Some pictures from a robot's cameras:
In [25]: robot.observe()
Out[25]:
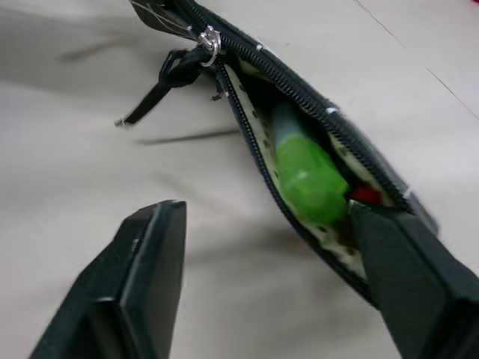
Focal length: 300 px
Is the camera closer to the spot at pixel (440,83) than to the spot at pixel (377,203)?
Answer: No.
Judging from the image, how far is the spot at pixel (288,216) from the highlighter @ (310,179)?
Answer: 20 mm.
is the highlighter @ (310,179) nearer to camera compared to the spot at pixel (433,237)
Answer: No.
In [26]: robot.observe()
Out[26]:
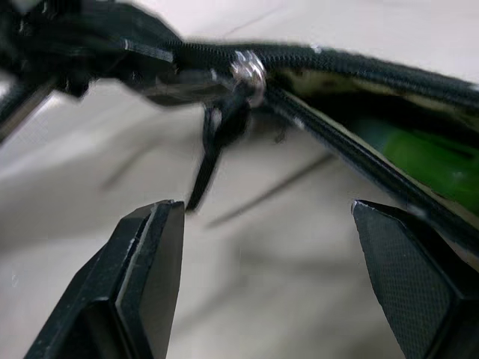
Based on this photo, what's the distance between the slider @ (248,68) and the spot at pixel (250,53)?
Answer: 6 mm.
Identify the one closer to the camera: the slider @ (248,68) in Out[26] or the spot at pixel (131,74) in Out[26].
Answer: The slider @ (248,68) in Out[26].
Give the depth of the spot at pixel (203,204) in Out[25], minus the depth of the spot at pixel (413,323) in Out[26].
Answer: 114 mm.
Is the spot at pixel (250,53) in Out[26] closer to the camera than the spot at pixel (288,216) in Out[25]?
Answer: Yes.
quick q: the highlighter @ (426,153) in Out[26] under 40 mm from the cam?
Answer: No.
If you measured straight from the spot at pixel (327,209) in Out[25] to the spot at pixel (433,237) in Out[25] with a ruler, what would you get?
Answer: 42 mm.
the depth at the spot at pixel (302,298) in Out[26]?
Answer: 124 mm.
